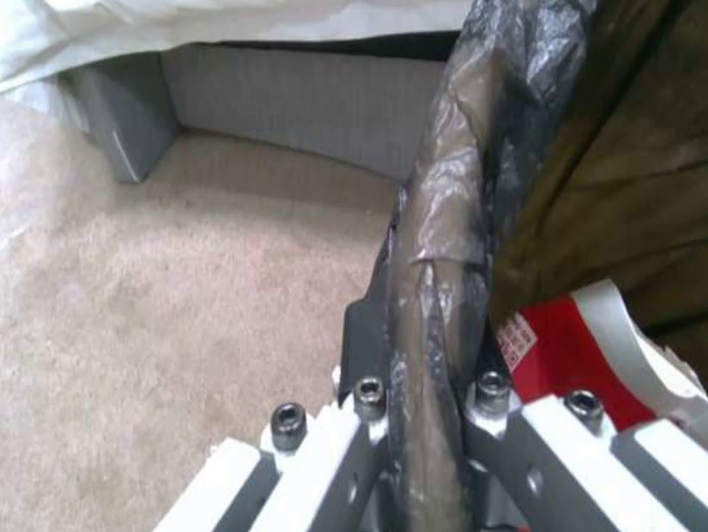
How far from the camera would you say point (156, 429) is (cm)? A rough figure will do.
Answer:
50 cm
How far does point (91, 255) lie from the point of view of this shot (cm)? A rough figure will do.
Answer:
69 cm
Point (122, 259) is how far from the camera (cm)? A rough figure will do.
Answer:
68 cm
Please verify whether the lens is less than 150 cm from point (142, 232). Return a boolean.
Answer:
true
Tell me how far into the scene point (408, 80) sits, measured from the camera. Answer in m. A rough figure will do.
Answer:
0.60 m
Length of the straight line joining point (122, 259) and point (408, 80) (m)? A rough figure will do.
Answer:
0.49 m
